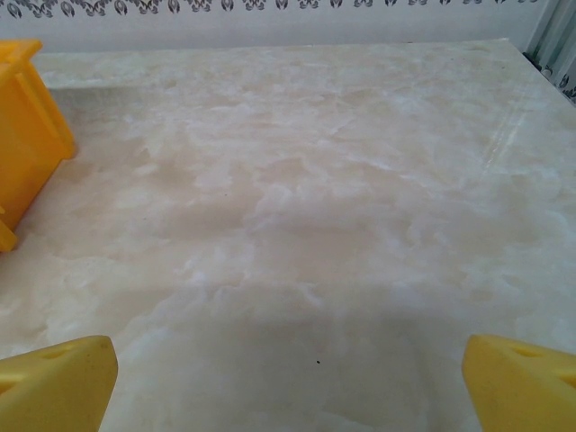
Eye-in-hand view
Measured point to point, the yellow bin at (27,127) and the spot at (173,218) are 11.5 cm apart.
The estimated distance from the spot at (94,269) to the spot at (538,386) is 21.5 cm.
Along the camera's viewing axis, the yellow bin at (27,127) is 23.3 cm out.
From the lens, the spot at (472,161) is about 26.4 cm away.
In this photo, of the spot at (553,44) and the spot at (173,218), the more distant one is the spot at (553,44).
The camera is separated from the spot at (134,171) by 26.6 cm.
